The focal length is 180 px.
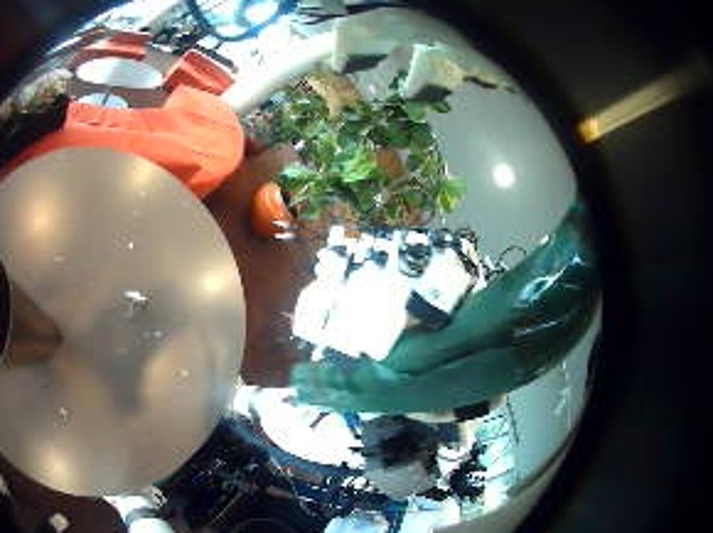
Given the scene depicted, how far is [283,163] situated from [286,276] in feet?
9.576

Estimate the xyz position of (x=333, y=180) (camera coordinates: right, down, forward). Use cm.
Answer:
(-9.6, -46.4, 98.5)

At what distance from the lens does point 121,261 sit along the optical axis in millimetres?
176

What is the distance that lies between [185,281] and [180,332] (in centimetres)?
14.4

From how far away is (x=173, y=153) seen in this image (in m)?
0.501

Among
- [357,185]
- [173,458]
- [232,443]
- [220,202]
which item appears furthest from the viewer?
[220,202]

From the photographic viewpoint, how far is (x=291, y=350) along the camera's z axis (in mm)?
1882

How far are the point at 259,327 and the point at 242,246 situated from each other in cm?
85.1

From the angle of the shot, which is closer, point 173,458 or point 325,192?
point 173,458

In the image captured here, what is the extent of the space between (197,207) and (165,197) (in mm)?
118

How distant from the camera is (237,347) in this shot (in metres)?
0.434

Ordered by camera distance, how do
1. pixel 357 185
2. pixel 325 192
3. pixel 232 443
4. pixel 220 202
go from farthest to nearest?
pixel 220 202 > pixel 357 185 > pixel 325 192 > pixel 232 443

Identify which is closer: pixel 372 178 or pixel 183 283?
pixel 183 283

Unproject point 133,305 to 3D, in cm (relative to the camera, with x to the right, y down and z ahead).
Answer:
(-43.9, 6.0, 18.1)

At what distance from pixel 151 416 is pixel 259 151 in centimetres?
348.8

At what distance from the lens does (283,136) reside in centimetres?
242.4

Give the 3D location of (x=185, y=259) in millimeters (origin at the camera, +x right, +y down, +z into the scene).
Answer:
(-444, -43, 354)

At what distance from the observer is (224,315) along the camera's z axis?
43.0 centimetres

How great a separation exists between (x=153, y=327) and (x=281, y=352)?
67.11 inches

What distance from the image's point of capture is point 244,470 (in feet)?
0.764

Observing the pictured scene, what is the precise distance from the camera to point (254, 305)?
1511 mm

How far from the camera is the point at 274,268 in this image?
205.2 cm

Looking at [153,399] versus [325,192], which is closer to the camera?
[153,399]
